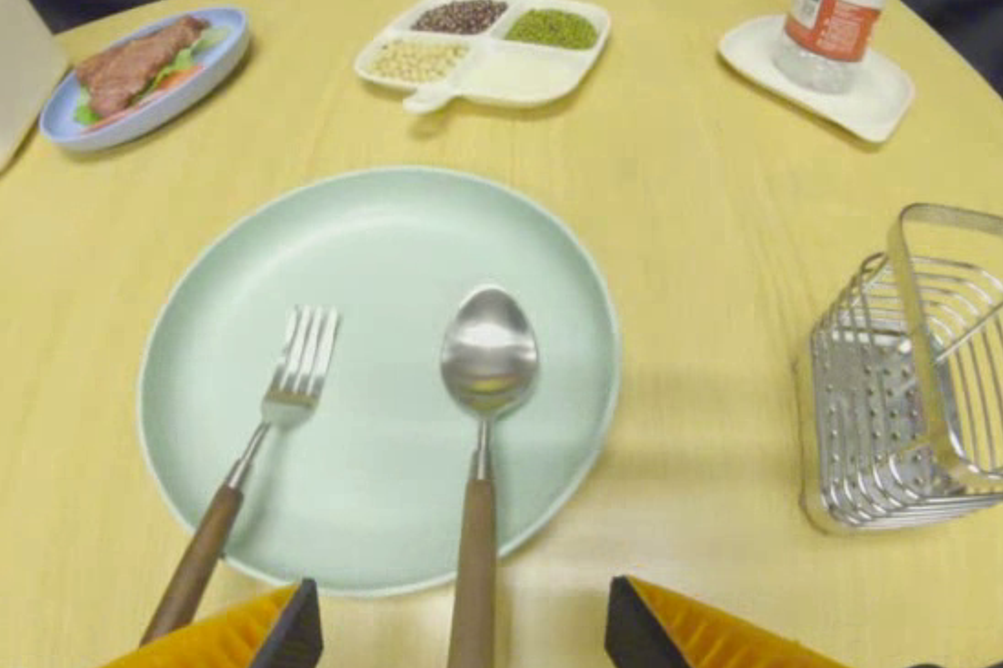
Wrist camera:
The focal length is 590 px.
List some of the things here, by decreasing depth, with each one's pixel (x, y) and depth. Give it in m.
1. blue oval plate: [68, 121]; 0.383 m
2. meat steak: [116, 75]; 0.373 m
3. white divided dish: [881, 94]; 0.323 m
4. metal fork: [297, 383]; 0.245 m
5. light green plate: [363, 496]; 0.217 m

